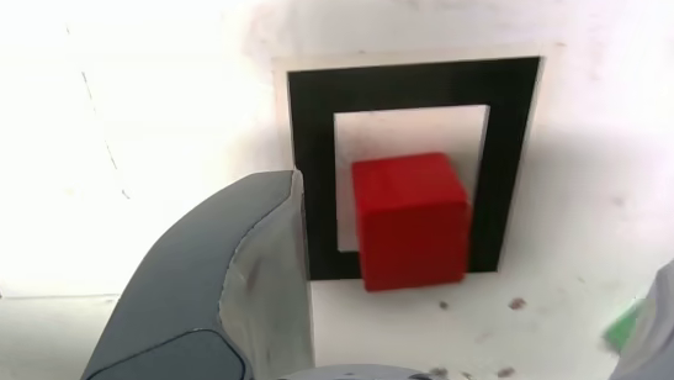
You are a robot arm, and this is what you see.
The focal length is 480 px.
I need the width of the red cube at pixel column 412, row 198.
That'd be about 4.1 centimetres.

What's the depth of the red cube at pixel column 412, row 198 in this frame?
Maybe 17.8 centimetres.

